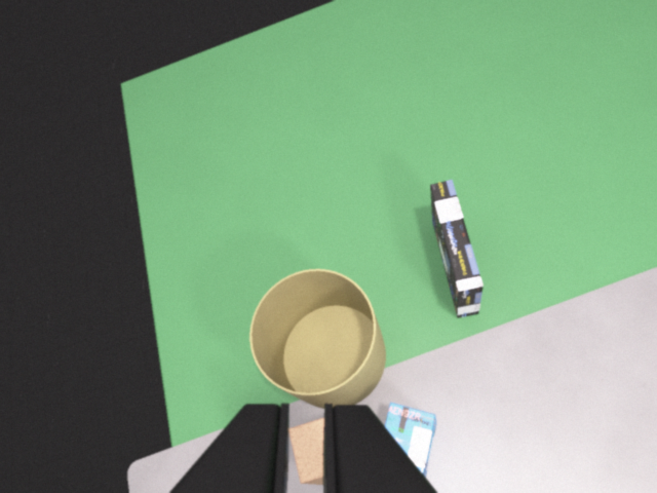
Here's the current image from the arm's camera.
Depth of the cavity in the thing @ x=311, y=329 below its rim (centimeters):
8.5
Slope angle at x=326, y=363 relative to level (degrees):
0
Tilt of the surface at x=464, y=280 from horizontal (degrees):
0
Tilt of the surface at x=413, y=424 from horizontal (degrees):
0
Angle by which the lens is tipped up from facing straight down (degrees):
27
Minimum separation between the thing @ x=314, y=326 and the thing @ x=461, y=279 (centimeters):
6.8
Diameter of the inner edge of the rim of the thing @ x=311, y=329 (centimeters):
9.7
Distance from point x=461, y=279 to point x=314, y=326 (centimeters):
15.1
